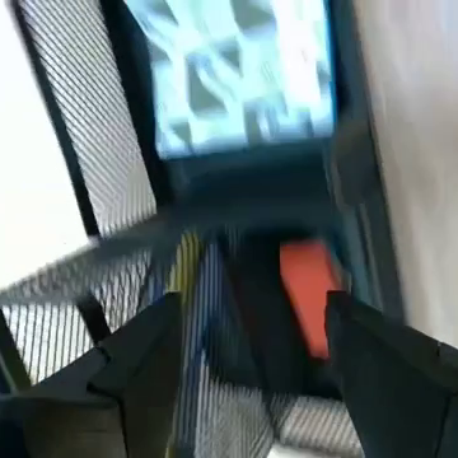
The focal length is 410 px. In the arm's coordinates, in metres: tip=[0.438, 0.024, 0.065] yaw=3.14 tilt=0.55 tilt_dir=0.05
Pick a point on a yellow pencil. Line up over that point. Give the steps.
Yellow pencil: at (182, 260)
Where the gripper would land: (322, 233)
Error right in the image ≈ -0.039 m
Error up in the image ≈ -0.005 m
Image right, in the arm's axes = (cos(yaw), sin(yaw)) = (cos(3.14), sin(3.14)) = (-1.000, 0.002)
Image up, in the arm's axes = (-sin(yaw), cos(yaw)) = (-0.002, -1.000)
Move = error right × image right + error up × image up = -0.039 × (-1.000, 0.002) + (-0.005) × (-0.002, -1.000) = (0.039, 0.005) m
Goal = tip + move = (0.438, 0.024) + (0.039, 0.005) = (0.477, 0.029) m
Distance to move = √(0.039² + 0.005²) = 0.039 m
Already lined up (within 0.02 m)? 0.039 ≥ 0.02, so no
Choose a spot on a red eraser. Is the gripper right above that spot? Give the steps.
Red eraser: at (307, 295)
Where the gripper would land: (322, 233)
Error right in the image ≈ -0.004 m
Error up in the image ≈ -0.028 m
Image right, in the arm's axes = (cos(yaw), sin(yaw)) = (cos(3.14), sin(3.14)) = (-1.000, 0.002)
Image up, in the arm's axes = (-sin(yaw), cos(yaw)) = (-0.002, -1.000)
Move = error right × image right + error up × image up = -0.004 × (-1.000, 0.002) + (-0.028) × (-0.002, -1.000) = (0.004, 0.028) m
Goal = tip + move = (0.438, 0.024) + (0.004, 0.028) = (0.442, 0.052) m
Distance to move = √(0.004² + 0.028²) = 0.028 m
Lined up (within 0.02 m)? 0.028 ≥ 0.02, so no
